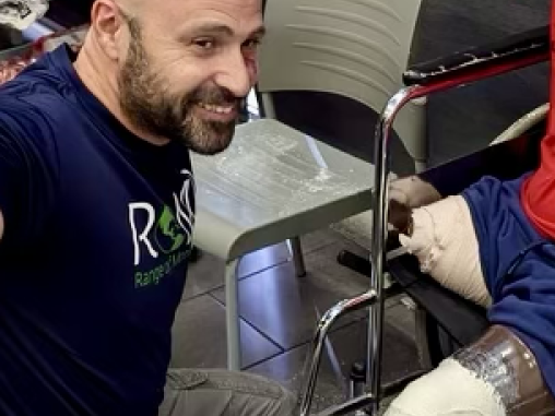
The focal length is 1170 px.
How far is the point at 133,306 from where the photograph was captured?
1401 mm

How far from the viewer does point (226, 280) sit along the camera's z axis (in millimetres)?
2021

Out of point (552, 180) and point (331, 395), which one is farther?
point (331, 395)

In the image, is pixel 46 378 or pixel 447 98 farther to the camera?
pixel 447 98

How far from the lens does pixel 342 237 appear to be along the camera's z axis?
2.97 meters

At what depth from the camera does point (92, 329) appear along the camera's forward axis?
4.51 ft

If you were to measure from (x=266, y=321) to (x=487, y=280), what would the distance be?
963 millimetres

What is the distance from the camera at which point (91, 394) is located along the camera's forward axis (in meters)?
1.42

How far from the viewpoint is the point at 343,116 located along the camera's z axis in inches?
115

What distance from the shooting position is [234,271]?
2.01 m

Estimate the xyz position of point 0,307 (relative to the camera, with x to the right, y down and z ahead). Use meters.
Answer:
(-0.30, 0.11, 1.30)

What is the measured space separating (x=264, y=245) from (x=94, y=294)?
71 centimetres

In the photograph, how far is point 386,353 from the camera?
8.21ft

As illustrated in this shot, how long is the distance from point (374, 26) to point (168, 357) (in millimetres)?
959

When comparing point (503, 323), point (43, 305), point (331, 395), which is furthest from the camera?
point (331, 395)

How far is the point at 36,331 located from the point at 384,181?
2.12 ft

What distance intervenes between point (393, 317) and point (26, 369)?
4.59ft

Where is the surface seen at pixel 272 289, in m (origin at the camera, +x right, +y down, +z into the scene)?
(-0.01, 0.19, 2.76)

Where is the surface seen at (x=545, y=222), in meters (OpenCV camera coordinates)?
(0.41, 0.02, 1.76)

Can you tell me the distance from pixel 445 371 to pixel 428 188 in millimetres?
438

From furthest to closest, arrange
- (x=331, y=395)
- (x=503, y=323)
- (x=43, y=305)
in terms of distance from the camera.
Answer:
(x=331, y=395) > (x=503, y=323) > (x=43, y=305)

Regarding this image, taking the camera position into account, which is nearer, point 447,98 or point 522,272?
point 522,272

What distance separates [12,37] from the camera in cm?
349
